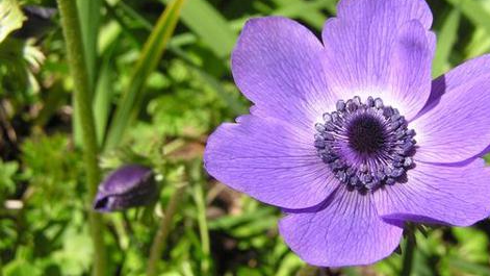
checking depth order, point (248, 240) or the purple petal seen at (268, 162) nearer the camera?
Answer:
the purple petal seen at (268, 162)
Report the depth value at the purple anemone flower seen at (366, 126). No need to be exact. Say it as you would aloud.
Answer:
twenty-four centimetres
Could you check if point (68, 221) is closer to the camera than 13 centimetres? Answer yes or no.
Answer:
no
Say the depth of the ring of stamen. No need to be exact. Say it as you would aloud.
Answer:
twenty-four centimetres
